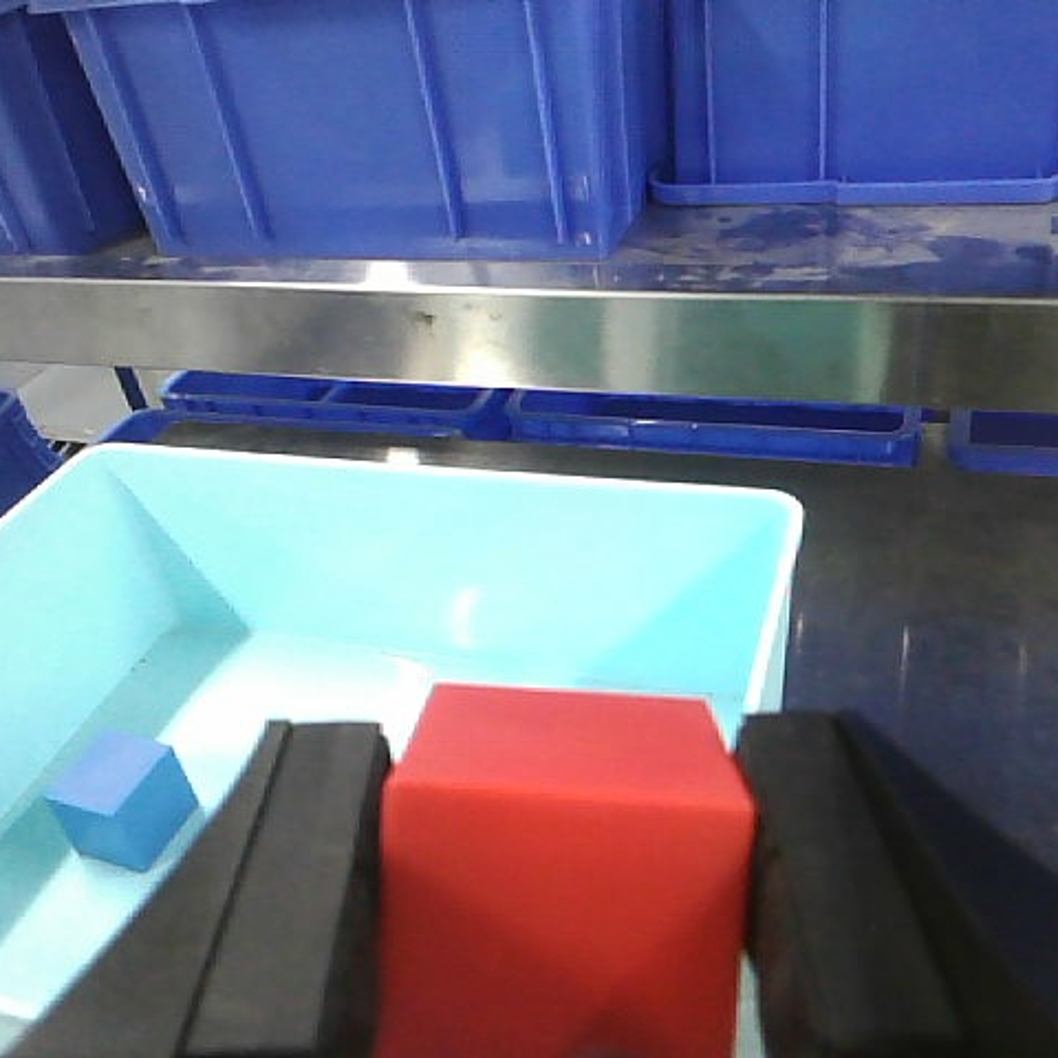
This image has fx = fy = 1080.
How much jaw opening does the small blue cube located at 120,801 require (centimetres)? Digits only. 5.1
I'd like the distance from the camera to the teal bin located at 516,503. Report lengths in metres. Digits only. 0.428
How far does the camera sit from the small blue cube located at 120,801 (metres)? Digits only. 0.401
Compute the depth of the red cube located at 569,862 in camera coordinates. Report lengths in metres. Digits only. 0.096
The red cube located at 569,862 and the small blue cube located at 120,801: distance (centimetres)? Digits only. 35.4
